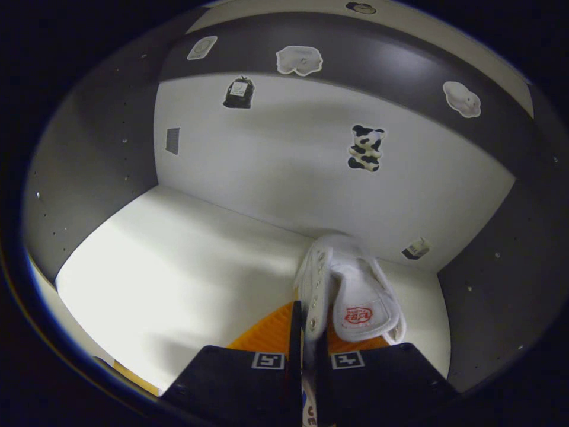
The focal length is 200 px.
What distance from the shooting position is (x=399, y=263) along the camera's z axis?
222mm

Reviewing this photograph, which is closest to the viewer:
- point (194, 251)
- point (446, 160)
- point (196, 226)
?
point (446, 160)

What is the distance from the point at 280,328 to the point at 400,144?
0.647 ft

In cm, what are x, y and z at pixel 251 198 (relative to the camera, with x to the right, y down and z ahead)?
(-4.2, -2.1, 23.4)

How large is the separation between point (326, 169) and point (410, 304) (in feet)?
0.68

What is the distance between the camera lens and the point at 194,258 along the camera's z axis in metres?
0.18

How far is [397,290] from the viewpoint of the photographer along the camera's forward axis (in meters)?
0.18

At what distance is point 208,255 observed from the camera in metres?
0.19

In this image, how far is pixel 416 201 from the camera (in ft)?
0.55

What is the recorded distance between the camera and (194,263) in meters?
0.18

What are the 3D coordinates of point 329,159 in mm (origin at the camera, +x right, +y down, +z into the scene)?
(44, -61, 176)

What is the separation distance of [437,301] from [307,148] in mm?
281

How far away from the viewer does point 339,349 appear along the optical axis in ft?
0.23

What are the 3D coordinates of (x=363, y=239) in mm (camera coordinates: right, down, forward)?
(98, 37, 218)

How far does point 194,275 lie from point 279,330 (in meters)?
0.11

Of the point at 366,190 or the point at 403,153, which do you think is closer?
the point at 403,153

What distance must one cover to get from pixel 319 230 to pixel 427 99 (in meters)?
0.21

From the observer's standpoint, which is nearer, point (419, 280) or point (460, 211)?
point (460, 211)

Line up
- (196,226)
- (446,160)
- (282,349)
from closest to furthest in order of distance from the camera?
(282,349) → (446,160) → (196,226)

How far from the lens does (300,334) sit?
0.09m

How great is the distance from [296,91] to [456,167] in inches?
7.31

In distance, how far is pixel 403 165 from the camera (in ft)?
0.50

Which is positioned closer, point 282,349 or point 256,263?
point 282,349
